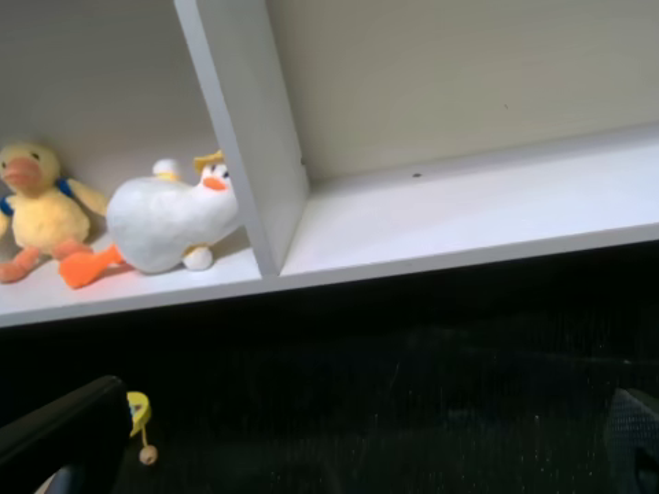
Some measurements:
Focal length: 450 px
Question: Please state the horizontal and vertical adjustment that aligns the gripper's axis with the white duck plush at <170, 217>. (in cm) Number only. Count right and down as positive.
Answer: -13.5, 6.2

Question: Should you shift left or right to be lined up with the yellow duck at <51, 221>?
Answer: left

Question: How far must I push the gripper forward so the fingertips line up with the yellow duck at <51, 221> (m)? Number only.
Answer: 0.317

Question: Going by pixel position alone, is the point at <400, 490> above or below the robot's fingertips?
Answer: below

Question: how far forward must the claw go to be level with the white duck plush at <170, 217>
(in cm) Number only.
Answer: 23.9

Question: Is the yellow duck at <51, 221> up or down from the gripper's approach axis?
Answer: down

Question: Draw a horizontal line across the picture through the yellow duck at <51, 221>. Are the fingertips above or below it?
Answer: below

